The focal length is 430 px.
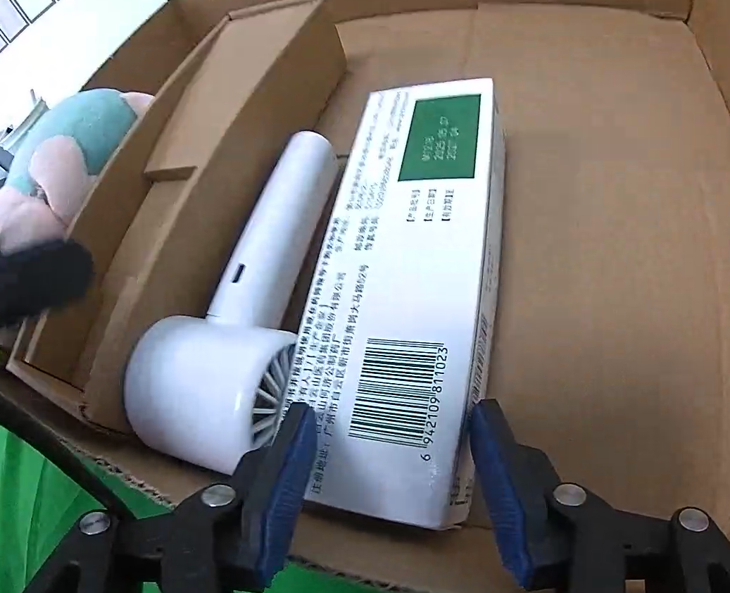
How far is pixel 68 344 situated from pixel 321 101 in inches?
7.60

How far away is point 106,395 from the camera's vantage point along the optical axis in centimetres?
12.8

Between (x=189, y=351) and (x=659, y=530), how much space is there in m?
0.13

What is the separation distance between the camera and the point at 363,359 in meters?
0.12

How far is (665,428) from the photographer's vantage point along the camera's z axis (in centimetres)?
11.7

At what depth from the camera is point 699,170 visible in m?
0.15

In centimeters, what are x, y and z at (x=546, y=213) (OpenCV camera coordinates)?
(7.7, -3.6, 17.1)

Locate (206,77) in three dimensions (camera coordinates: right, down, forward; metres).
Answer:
(-0.093, -0.126, 0.217)

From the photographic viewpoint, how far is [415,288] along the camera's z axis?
130mm

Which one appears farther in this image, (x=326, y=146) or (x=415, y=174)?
(x=326, y=146)

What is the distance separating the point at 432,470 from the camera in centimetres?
10.5

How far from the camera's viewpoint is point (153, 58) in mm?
312

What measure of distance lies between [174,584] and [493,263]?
0.13m

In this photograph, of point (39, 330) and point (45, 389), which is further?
point (39, 330)

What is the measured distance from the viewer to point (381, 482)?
108 millimetres

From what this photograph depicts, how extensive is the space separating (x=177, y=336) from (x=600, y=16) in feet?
1.05

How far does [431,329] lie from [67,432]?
13.5 centimetres

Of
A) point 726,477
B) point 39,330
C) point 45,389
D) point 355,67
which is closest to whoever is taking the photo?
point 726,477

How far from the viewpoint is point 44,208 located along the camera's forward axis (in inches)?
6.82

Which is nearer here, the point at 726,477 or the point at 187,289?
the point at 726,477

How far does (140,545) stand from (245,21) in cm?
28.2

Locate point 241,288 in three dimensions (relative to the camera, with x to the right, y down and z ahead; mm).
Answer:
(-45, -3, 152)

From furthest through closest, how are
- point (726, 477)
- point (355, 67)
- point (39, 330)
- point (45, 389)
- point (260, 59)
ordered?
point (355, 67) > point (260, 59) > point (39, 330) > point (45, 389) > point (726, 477)
